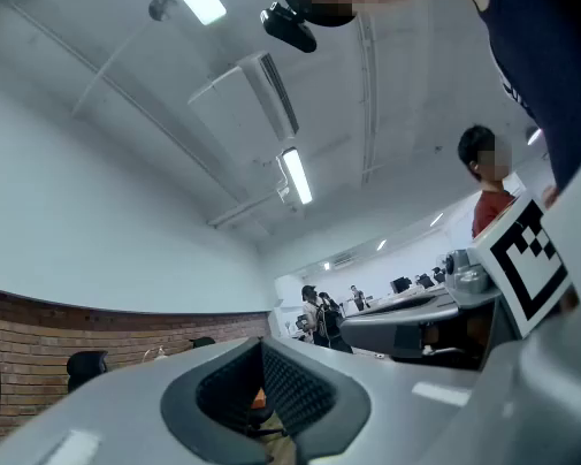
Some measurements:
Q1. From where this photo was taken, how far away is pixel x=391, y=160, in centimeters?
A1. The camera is 339.4 cm from pixel x=391, y=160.

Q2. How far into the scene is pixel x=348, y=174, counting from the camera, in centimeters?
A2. 359.8 cm, roughly.

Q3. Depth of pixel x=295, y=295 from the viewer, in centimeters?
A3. About 536.1 cm.

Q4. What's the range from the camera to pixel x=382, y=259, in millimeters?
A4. I'd say 6117 mm.

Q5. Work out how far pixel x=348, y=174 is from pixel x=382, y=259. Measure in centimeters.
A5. ~396.6 cm

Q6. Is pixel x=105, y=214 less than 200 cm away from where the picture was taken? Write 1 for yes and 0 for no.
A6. 1

